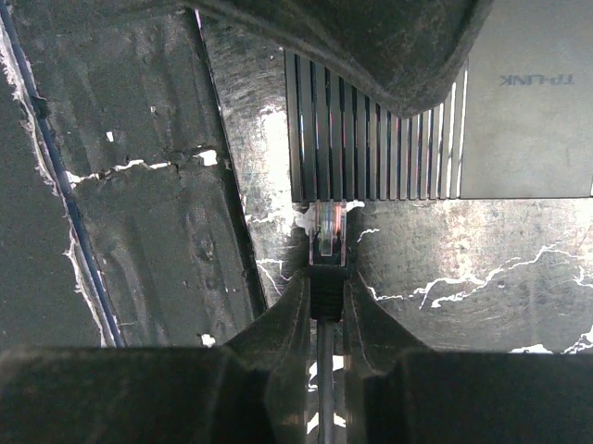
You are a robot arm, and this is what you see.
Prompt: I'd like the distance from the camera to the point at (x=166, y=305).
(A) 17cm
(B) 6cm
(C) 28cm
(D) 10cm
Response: A

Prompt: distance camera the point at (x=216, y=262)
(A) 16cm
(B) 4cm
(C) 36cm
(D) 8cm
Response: A

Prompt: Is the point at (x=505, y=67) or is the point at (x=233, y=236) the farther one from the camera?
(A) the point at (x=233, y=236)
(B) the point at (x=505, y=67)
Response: A

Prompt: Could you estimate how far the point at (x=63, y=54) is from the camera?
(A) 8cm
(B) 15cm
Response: B

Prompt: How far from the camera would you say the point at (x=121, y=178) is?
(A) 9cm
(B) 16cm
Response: B

